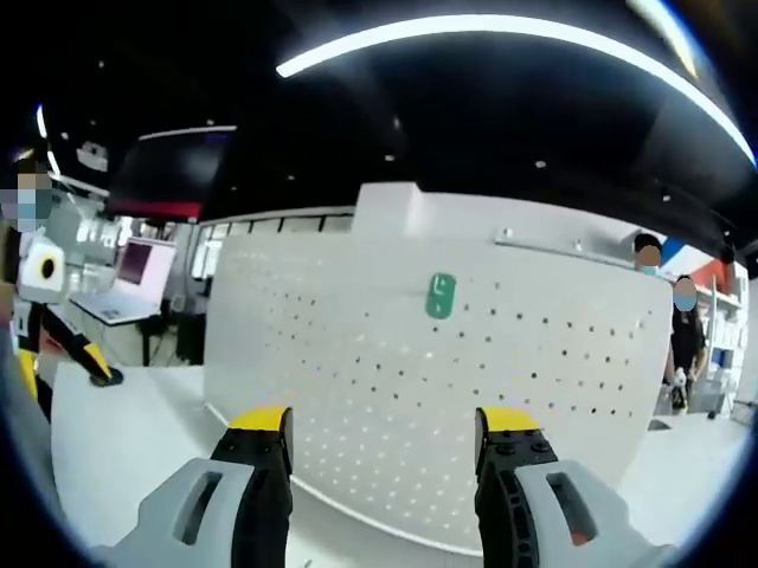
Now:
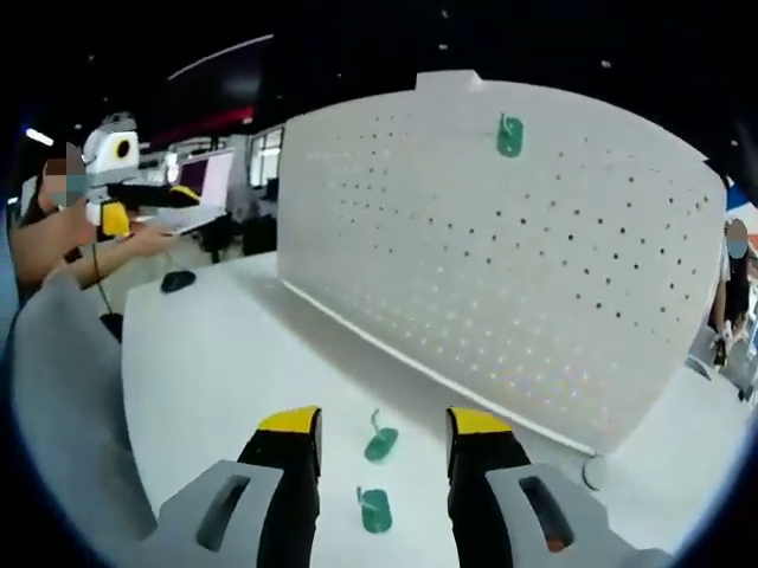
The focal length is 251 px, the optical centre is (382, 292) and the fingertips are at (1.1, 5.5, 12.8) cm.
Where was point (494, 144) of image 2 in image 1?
[423, 304]
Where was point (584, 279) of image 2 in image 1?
[525, 408]
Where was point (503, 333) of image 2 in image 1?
[439, 469]
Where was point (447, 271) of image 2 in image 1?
[376, 412]
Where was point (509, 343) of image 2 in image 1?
[447, 479]
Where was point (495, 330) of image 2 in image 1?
[429, 467]
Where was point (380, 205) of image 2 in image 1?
[307, 344]
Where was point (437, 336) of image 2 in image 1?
[367, 472]
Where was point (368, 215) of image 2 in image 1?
[294, 356]
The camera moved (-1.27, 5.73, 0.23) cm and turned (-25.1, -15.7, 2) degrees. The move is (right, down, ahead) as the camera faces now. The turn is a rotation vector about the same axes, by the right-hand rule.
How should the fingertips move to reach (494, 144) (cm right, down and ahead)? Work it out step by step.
Same point in image 1: (423, 304)
Lens distortion: too large to triangulate
Estimated depth: about 20.5 cm
Right of the camera: about 11.3 cm
Down from the camera: about -15.0 cm
From the fingertips = (right, down, depth) - fingertips = (11.3, -15.0, 20.5) - (1.1, 5.5, 12.8) = (10.2, -20.5, 7.7) cm
Between the fingers? no
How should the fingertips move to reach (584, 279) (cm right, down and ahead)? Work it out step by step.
Same point in image 1: (525, 408)
Lens distortion: too large to triangulate
Estimated depth: about 18.3 cm
Right of the camera: about 19.3 cm
Down from the camera: about -1.2 cm
From the fingertips = (right, down, depth) - fingertips = (19.3, -1.2, 18.3) - (1.1, 5.5, 12.8) = (18.2, -6.7, 5.5) cm
Between the fingers? no
